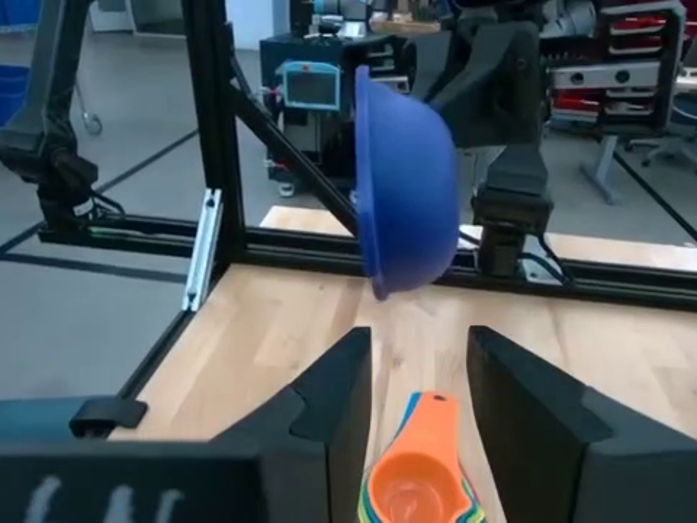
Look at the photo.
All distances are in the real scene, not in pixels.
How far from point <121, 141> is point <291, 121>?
I get 1.50 m.
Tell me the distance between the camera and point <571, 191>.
2.95 m.
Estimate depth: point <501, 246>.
That's 0.58 m.
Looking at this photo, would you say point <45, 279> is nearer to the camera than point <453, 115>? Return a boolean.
false
